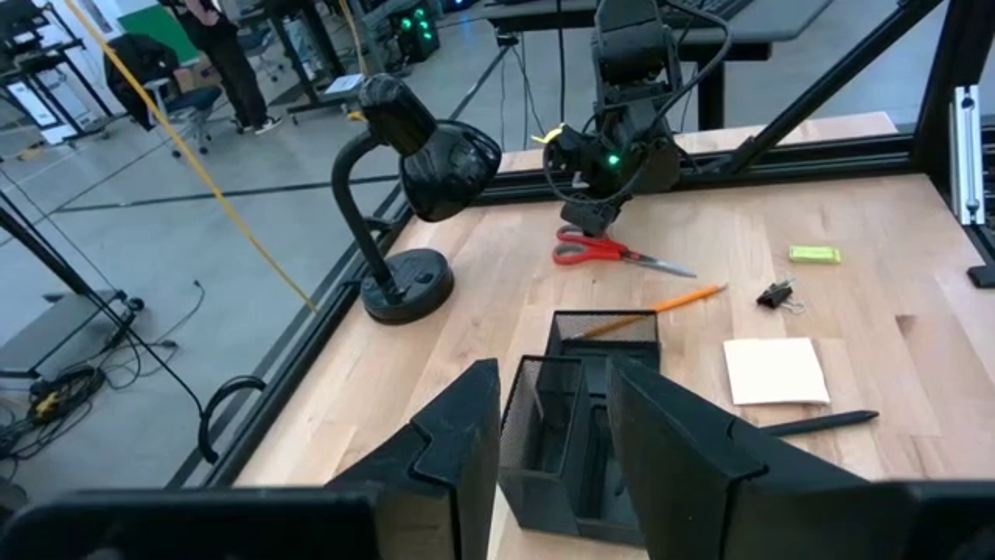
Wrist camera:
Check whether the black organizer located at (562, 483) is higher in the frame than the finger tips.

No.

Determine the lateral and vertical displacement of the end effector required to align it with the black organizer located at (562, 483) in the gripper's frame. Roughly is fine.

The gripper is lined up with the black organizer located at (562, 483) once it moves 1 in right and 8 in down.

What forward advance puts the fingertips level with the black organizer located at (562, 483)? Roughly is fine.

Moving straight along its axis, the tool tip reaches the level of the black organizer located at (562, 483) after 7 in.

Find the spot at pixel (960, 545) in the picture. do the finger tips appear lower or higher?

In the picture, the finger tips appear higher than the spot at pixel (960, 545).

